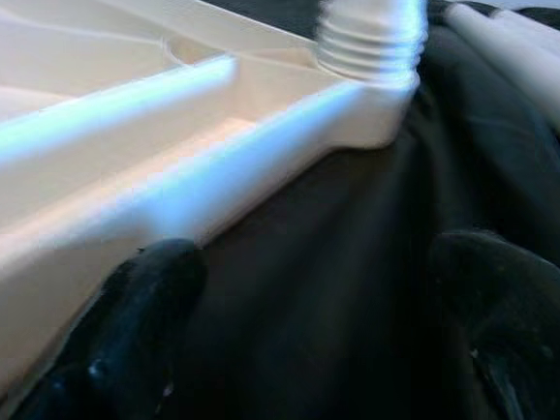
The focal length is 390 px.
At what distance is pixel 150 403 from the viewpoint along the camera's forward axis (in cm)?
7.0

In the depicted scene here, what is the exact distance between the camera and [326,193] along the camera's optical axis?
0.178 m

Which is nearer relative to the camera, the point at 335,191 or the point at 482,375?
the point at 482,375

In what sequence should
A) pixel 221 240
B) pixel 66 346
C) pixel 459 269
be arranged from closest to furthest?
pixel 66 346
pixel 459 269
pixel 221 240

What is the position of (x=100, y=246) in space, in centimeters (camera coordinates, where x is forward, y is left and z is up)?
(9.6, 4.4, -0.9)

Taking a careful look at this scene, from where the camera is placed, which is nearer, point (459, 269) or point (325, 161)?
point (459, 269)

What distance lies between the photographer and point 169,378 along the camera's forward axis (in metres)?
0.080

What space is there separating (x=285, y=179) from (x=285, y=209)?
0.015 metres

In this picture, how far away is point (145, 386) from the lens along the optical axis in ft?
0.220

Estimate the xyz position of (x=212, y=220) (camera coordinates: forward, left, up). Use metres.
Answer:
(0.136, 0.023, -0.004)

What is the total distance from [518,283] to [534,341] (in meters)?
0.011

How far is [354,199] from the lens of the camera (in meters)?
0.175

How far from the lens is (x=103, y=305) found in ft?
0.216

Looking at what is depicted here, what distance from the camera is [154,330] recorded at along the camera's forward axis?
0.226 ft

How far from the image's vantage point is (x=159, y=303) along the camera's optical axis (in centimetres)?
7.2

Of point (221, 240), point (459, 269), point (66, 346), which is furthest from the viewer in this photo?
point (221, 240)

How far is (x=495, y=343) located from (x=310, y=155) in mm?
124

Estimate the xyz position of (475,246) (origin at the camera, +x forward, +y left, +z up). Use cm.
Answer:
(8.2, -4.2, -0.8)

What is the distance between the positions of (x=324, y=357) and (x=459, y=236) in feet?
0.173

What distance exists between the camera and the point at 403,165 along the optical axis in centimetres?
19.5
